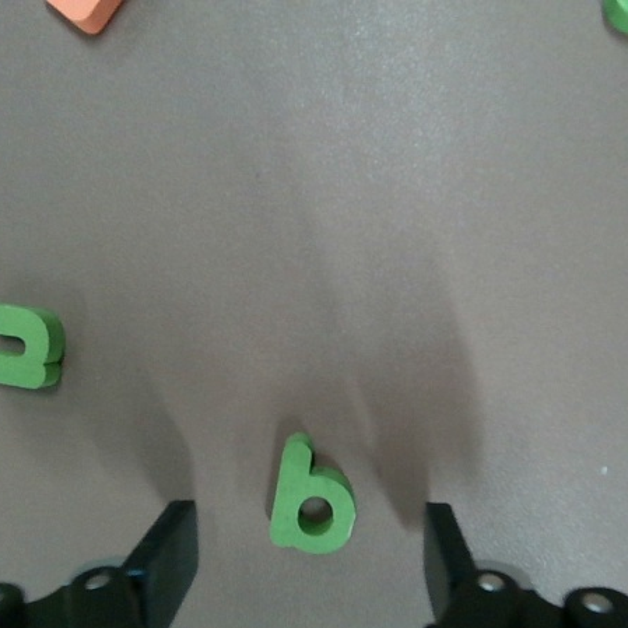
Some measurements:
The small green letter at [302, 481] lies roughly 2.3 cm from the fingertips.
